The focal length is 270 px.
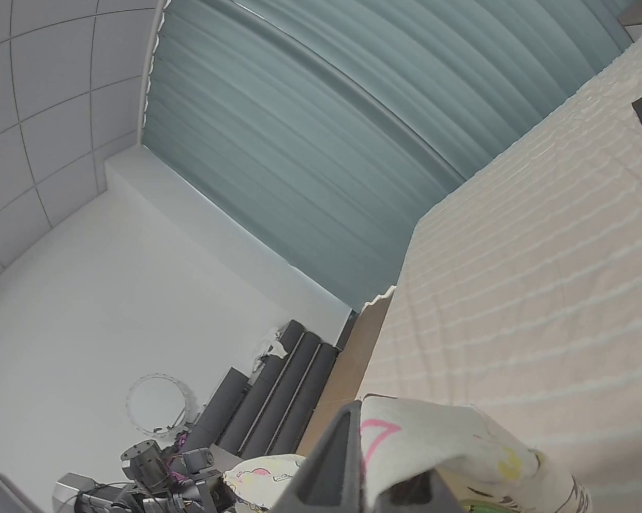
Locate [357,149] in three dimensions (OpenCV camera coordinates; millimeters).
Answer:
(222, -693, 1645)

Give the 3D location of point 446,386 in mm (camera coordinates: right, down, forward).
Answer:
(276, 293, 520)

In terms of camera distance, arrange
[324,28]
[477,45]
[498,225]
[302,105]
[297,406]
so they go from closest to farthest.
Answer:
[498,225]
[477,45]
[324,28]
[302,105]
[297,406]

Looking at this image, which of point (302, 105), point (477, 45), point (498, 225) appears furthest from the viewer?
point (302, 105)

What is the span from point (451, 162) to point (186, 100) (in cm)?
211.9

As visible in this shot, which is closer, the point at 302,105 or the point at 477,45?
the point at 477,45

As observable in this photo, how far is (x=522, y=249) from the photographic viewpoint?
579mm

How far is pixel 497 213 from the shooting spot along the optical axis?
0.799 m

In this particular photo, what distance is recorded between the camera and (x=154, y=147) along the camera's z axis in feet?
8.126

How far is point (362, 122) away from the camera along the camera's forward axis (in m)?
1.518

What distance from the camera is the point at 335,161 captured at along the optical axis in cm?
177.6

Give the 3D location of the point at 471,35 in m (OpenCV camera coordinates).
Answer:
(0.712, -1.128, 0.971)

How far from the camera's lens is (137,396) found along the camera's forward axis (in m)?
1.768

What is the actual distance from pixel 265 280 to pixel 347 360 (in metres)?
1.024

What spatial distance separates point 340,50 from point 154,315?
2.417 meters

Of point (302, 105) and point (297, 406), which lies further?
point (297, 406)

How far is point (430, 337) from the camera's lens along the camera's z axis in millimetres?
709

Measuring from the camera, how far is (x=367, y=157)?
1.655 m

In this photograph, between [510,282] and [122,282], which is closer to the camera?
[510,282]

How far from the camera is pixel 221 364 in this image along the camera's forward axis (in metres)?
2.177

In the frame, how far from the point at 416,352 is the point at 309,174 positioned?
1549mm

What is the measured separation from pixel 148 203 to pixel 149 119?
853mm

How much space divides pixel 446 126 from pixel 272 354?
2.062 metres
